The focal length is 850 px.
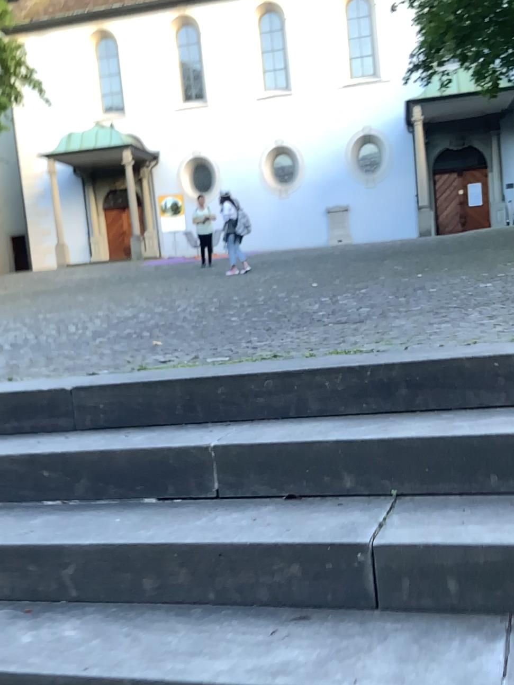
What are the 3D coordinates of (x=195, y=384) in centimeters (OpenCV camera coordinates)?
(-19, 13, 257)

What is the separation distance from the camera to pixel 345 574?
1.73m

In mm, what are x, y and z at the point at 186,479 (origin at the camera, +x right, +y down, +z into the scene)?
(-184, 361, 2223)

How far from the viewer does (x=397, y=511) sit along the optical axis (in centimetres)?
192

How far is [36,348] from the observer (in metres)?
4.45

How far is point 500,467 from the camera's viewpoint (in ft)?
6.43

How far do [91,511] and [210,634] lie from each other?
59 centimetres

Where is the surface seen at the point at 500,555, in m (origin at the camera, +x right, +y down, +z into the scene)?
(0.47, 0.41, 1.64)

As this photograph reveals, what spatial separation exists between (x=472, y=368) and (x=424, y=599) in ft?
2.63

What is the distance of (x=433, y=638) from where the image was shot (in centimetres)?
160

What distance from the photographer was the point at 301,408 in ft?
7.86

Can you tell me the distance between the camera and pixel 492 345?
7.91 ft

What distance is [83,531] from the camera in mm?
1998

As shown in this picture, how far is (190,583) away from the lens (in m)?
1.86
